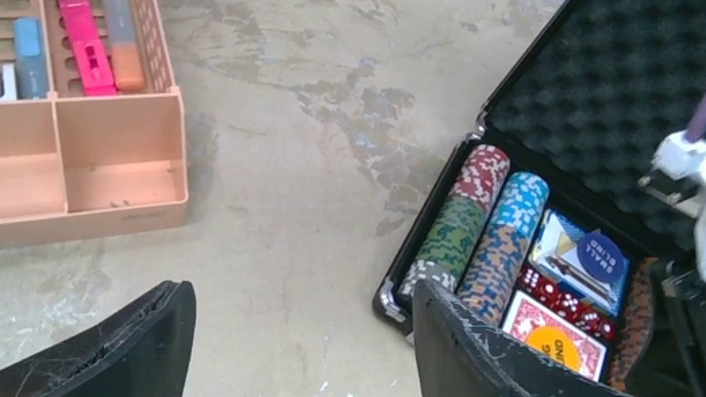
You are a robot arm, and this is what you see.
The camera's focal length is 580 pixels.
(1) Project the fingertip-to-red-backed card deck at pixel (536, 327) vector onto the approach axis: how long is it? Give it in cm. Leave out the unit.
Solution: 15.9
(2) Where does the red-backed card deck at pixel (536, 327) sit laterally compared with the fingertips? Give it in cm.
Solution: right by 17.6
